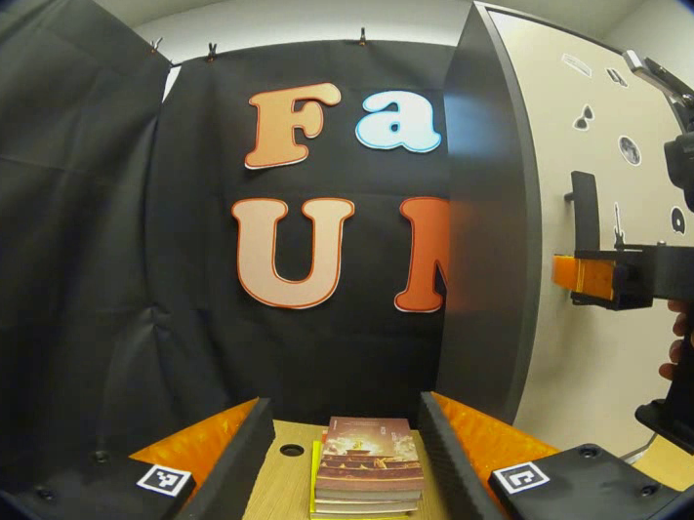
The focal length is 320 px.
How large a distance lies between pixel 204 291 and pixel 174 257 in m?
0.142

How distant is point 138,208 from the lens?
751 mm

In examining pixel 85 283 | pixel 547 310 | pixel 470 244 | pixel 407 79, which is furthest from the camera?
pixel 407 79

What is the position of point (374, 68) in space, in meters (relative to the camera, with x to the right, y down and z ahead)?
(0.088, -0.680, 0.804)

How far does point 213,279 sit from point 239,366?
0.949 ft

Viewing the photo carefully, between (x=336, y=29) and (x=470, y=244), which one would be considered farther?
(x=336, y=29)

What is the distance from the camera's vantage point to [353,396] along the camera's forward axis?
747 millimetres

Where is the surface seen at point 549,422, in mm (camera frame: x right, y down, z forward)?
(245, 223, 269)

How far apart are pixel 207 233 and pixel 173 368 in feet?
1.517

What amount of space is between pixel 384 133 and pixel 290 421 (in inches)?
37.76

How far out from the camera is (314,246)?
77.0 centimetres

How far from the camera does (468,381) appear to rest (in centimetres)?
41.8

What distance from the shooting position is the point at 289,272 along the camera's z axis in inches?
30.64

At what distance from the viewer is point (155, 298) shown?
30.08 inches

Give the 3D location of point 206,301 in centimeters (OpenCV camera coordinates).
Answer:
(-40.0, 13.6, 81.7)

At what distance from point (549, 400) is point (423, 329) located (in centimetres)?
46.0

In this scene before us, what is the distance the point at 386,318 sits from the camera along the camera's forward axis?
0.739 metres

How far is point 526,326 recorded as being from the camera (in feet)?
0.908

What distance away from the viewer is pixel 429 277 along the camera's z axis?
28.12 inches

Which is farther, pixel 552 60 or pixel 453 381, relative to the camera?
pixel 453 381

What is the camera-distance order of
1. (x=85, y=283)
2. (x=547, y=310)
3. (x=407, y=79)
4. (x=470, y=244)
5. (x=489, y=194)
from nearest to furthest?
(x=547, y=310) < (x=489, y=194) < (x=470, y=244) < (x=85, y=283) < (x=407, y=79)

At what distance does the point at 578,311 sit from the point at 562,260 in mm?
81

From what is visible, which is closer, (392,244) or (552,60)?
(552,60)
